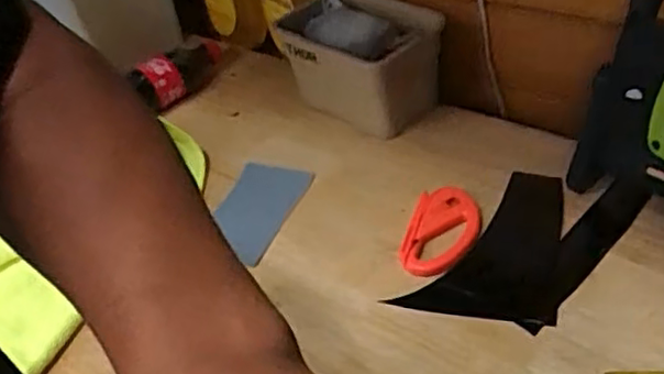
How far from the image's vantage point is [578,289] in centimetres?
54.2

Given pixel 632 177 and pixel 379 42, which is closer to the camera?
pixel 632 177

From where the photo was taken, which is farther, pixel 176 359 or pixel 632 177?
pixel 632 177

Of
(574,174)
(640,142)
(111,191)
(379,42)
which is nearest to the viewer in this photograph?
(111,191)

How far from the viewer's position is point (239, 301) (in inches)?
10.44

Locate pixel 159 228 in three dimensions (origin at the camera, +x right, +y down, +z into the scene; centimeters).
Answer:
(-6.9, 1.6, 28.9)

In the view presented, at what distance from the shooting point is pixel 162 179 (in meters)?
0.31

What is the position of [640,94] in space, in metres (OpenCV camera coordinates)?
(0.239, -0.072, 0.539)

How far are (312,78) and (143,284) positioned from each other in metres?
0.50

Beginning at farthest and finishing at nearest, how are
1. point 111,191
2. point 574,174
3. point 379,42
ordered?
1. point 379,42
2. point 574,174
3. point 111,191

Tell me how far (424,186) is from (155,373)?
444 mm

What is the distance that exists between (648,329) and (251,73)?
54.6 centimetres

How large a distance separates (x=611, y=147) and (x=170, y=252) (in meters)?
0.43

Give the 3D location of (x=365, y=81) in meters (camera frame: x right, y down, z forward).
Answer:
(0.033, -0.102, 0.680)

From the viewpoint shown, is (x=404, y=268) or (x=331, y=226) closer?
(x=404, y=268)

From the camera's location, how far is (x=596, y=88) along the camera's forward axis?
0.60m

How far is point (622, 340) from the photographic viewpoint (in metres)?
0.50

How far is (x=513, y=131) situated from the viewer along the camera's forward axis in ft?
2.25

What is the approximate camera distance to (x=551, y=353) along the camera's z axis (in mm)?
505

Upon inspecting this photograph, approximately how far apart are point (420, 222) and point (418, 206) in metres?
0.02

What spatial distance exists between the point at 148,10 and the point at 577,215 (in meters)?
0.63

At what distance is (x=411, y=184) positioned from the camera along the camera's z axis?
0.67 m

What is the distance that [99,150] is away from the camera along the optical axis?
0.31 metres
